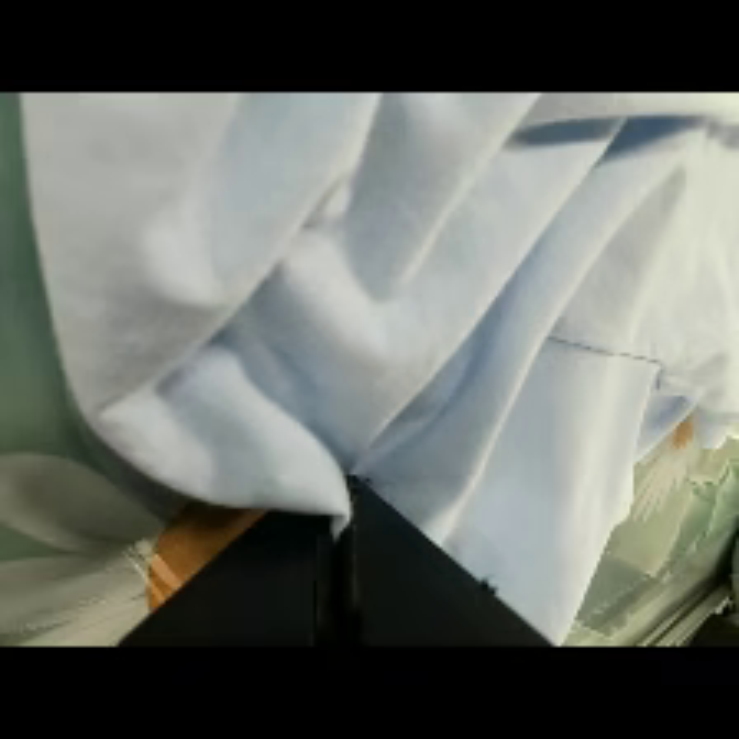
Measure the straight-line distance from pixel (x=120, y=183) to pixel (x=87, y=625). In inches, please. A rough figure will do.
That's roughly 3 in.
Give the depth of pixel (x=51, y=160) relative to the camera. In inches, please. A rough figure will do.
The depth is 4 in.
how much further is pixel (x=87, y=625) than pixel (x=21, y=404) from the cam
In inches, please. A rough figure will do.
I'd say 1 in.
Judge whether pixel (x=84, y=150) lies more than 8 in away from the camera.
No
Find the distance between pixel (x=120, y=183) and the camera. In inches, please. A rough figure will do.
The depth is 4 in.
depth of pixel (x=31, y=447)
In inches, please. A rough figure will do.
I'd say 5 in.
